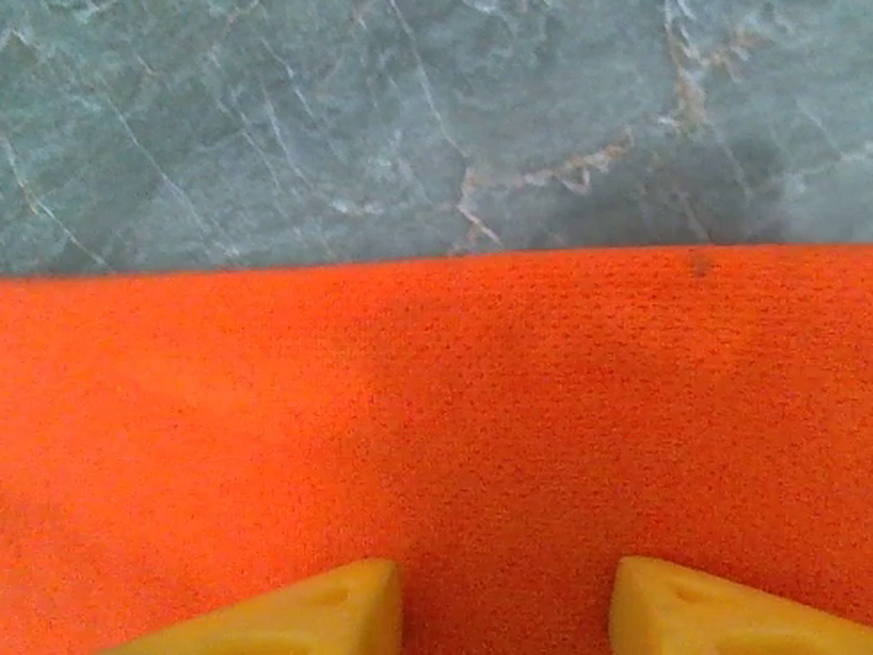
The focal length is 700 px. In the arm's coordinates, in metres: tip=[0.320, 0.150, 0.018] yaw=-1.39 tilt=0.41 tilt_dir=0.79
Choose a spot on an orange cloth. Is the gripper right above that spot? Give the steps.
Orange cloth: pixel (831, 428)
Where the gripper would land: (511, 590)
Offset right in the image ~ 0.039 m
Offset up in the image ~ 0.025 m
Image right, in the arm's axes = (cos(yaw), sin(yaw)) = (cos(-1.39), sin(-1.39)) = (0.180, -0.984)
Image up, in the arm's axes = (-sin(yaw), cos(yaw)) = (0.984, 0.180)
Move = offset right * image right + offset up * image up = 0.039 * (0.180, -0.984) + 0.025 * (0.984, 0.180) = (0.032, -0.034) m
New position = tip + move = (0.320, 0.150) + (0.032, -0.034) = (0.352, 0.116) m
Length of the move = sqrt(0.032**2 + (-0.034)**2) = 0.047 m
Lined up (within 0.02 m)? 0.047 >= 0.02, so no
